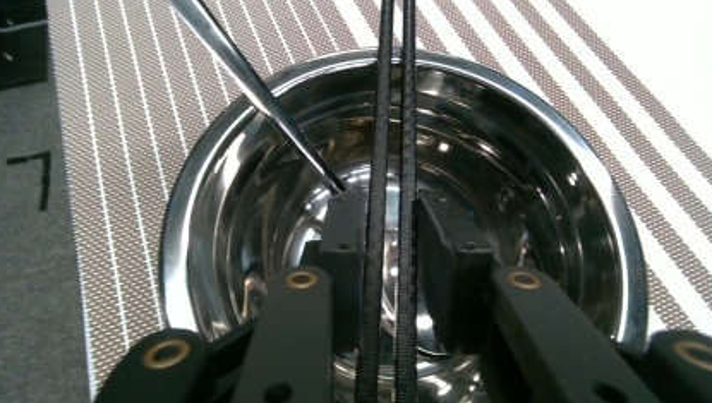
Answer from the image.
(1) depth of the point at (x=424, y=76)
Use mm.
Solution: Maybe 136 mm.
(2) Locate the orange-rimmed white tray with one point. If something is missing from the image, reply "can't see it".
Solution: can't see it
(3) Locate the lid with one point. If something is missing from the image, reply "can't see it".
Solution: can't see it
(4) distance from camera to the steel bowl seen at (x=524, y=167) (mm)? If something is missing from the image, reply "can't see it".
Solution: Close to 135 mm.
